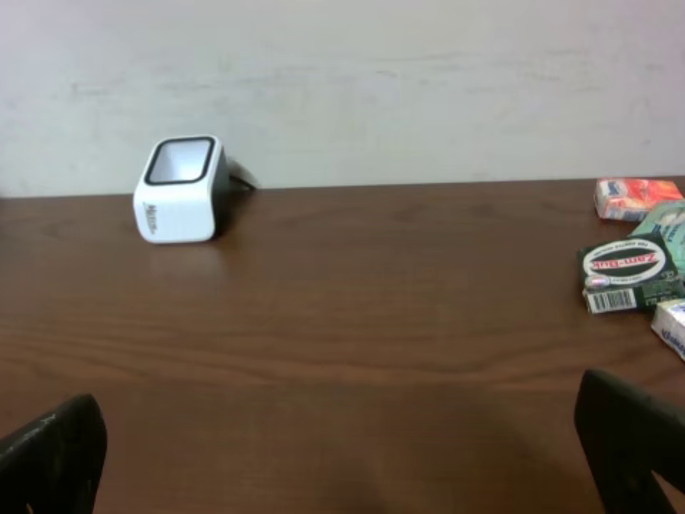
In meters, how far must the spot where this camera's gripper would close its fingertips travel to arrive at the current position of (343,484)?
0.19

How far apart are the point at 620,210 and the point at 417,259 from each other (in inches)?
8.87

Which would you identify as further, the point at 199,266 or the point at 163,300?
the point at 199,266

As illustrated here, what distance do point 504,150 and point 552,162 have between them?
0.06 metres

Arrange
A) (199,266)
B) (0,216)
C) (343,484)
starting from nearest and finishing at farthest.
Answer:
(343,484)
(199,266)
(0,216)

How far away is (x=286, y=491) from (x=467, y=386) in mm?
137

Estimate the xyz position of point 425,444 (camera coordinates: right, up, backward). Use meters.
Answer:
(0.050, -0.113, -0.280)

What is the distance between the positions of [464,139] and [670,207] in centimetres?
23.2

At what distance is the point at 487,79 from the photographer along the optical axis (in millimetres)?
540

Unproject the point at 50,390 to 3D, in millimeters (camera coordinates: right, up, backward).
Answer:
(-216, -99, -333)

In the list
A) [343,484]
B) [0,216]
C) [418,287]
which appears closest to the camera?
[343,484]

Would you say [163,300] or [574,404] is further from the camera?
[163,300]

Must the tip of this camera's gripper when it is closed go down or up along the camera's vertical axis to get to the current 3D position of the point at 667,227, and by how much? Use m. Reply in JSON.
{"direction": "up", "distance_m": 0.060}

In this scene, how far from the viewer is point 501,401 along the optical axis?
304 mm

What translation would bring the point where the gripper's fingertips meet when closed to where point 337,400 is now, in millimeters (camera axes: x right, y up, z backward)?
(0, -62, -218)

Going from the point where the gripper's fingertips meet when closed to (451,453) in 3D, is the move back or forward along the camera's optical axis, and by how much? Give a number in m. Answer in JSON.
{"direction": "forward", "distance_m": 0.179}

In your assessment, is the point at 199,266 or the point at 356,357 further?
the point at 199,266

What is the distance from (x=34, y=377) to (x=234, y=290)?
17.1 centimetres

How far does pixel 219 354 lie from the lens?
35.6cm

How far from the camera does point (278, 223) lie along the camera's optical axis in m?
0.55

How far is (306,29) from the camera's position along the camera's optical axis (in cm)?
52.4

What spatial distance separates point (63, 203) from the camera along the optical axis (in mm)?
647

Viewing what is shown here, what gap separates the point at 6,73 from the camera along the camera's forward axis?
58.2cm

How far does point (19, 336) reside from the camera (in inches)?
15.35

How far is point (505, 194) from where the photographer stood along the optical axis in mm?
570

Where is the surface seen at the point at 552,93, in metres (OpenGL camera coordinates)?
(0.245, 0.191, -0.545)

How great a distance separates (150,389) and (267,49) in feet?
1.32
